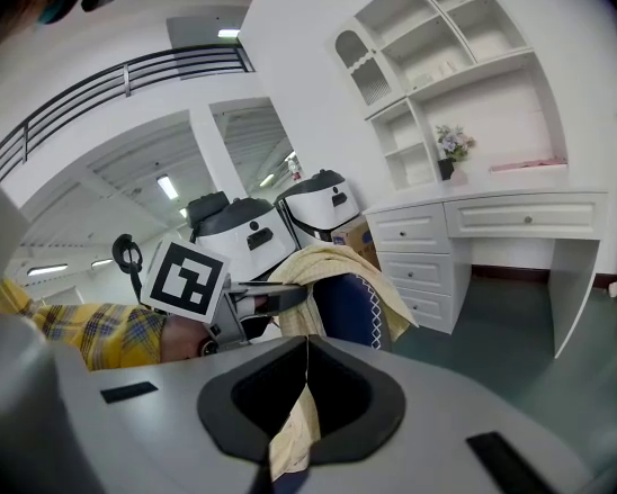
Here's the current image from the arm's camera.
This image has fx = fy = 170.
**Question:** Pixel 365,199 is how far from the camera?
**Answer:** ~1428 mm

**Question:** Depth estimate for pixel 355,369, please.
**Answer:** ~61 mm

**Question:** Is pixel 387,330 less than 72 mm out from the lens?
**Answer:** no

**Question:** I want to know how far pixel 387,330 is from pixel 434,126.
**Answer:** ~1225 mm

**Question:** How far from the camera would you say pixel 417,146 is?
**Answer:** ~824 mm

